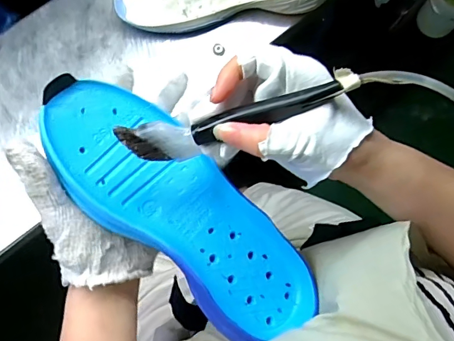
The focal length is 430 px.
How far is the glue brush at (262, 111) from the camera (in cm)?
28.5
